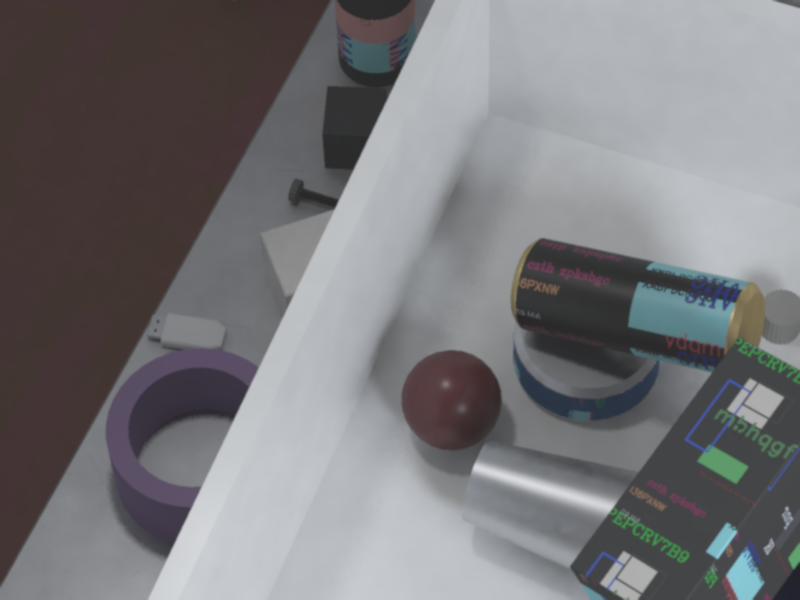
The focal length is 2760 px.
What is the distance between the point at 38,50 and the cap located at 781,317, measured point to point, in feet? 3.5ft.
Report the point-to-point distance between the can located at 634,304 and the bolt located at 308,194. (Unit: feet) 0.8ft.
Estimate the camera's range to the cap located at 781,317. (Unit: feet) 5.2ft.
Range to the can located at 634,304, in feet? 4.9ft.
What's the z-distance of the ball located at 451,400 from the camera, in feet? 5.0ft.
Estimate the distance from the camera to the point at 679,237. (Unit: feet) 5.4ft.
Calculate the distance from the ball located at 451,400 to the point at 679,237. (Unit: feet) 0.7ft.
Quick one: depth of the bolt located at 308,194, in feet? 5.5ft.
